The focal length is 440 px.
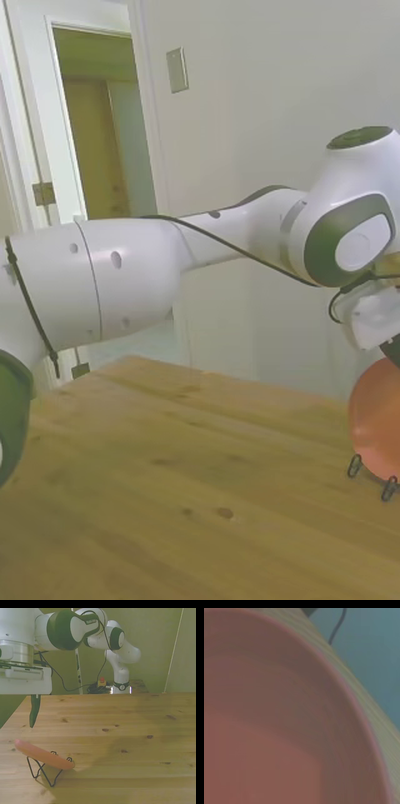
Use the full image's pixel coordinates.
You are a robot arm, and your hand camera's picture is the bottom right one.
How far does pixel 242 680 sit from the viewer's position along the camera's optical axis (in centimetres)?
24.1

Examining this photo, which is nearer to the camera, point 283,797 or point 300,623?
point 283,797

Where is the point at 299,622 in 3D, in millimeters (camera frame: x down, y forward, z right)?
(-73, 390, -2)

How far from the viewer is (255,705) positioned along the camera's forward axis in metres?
0.241

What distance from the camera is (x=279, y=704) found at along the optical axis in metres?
0.232

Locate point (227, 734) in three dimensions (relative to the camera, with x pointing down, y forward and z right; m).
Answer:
(0.016, 0.257, -0.043)

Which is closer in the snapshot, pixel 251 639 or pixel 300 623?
pixel 251 639

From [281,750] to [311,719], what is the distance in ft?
0.091

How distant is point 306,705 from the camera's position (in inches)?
8.66

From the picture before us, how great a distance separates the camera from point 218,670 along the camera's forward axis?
247mm

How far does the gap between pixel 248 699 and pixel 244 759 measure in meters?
0.036

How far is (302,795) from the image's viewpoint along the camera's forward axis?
0.762 feet

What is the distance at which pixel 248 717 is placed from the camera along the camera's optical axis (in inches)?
9.69

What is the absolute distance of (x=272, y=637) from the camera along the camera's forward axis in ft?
0.689

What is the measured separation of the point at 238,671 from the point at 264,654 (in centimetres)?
2.3

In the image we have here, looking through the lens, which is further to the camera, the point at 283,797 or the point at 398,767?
the point at 398,767

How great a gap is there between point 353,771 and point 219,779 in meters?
0.096
